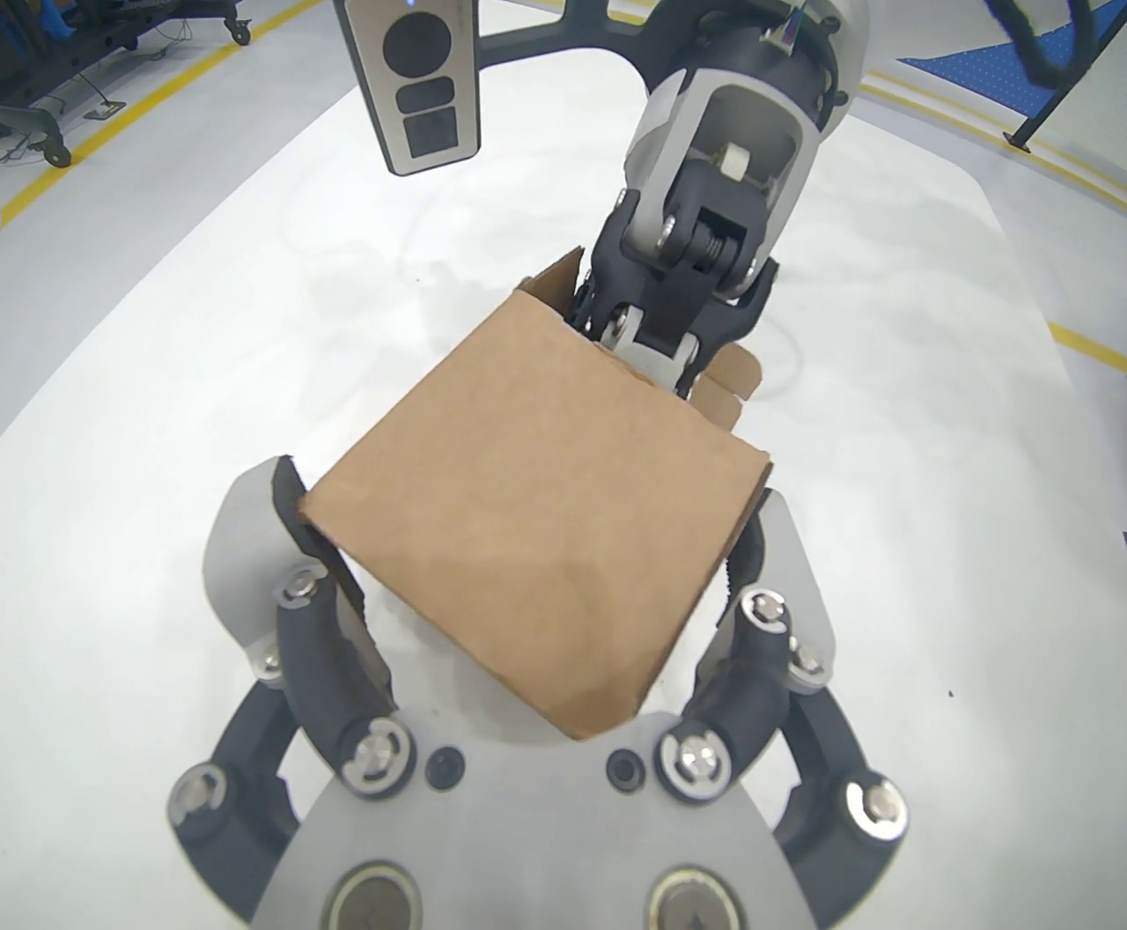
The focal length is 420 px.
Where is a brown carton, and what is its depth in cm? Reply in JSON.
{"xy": [537, 440], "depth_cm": 9.9}
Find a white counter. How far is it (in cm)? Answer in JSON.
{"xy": [898, 529], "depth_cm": 19.9}
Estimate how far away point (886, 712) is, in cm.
16.0
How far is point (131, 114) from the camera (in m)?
1.317
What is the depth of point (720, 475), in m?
0.103
